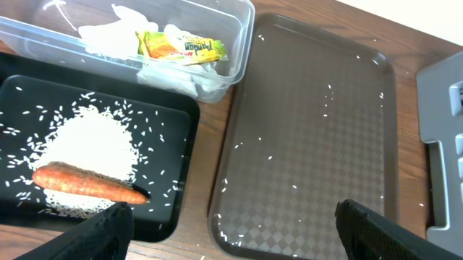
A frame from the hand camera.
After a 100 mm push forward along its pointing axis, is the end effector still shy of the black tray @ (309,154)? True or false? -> True.
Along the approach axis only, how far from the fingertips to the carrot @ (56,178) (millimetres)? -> ~147 mm.
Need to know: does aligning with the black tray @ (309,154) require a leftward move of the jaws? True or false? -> False.
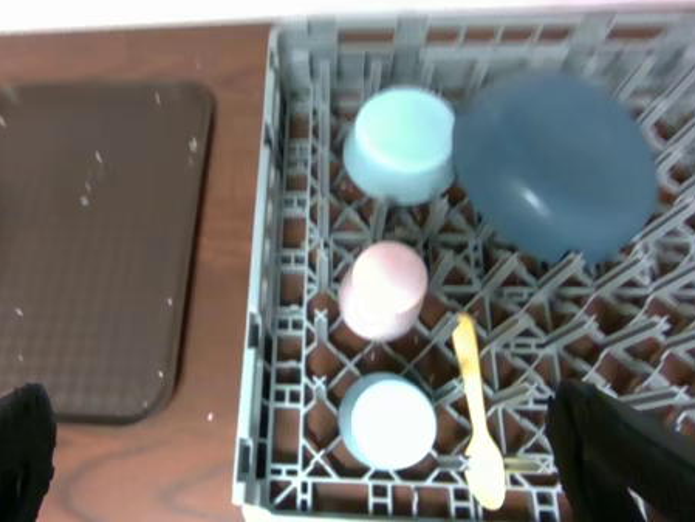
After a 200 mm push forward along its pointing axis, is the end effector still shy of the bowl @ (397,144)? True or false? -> True.
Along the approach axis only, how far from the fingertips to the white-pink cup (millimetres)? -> ~258 mm.
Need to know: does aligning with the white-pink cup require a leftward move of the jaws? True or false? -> False.
